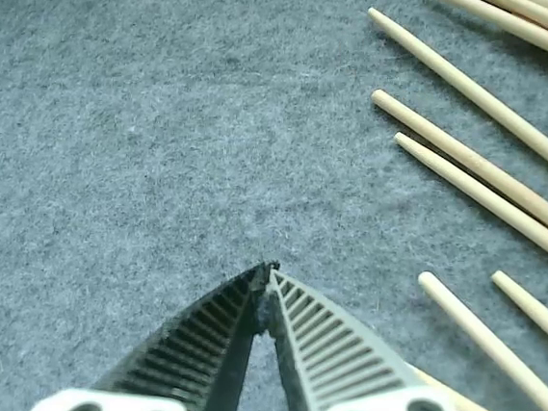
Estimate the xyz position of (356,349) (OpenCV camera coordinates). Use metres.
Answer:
(0.017, 0.030, 0.090)

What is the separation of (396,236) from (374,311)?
28mm

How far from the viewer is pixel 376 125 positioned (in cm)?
17.1

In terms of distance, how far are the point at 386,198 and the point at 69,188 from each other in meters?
0.15

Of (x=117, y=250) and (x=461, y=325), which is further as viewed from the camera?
(x=117, y=250)

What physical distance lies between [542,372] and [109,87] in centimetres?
22.3

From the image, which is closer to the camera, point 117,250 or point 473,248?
point 473,248

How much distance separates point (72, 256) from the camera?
200 mm

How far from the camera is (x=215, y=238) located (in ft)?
0.59

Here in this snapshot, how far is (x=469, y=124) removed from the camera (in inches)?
6.25

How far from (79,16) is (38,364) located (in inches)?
7.50

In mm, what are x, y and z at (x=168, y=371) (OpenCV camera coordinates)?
(-21, 33, 87)

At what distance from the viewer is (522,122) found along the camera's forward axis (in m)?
0.15

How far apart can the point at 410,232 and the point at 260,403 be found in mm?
79

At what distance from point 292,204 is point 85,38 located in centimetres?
16.5

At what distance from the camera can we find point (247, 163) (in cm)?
18.5

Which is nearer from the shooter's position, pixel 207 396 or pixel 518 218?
pixel 207 396

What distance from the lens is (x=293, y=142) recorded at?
0.595 ft

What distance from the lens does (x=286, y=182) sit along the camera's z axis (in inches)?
6.94

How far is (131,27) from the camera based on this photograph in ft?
0.78

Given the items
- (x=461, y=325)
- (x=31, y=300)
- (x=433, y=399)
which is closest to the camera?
(x=433, y=399)

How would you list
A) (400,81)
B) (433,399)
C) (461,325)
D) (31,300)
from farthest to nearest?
(31,300) → (400,81) → (461,325) → (433,399)

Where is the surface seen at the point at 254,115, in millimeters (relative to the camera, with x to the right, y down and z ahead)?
(-8, -40, 192)
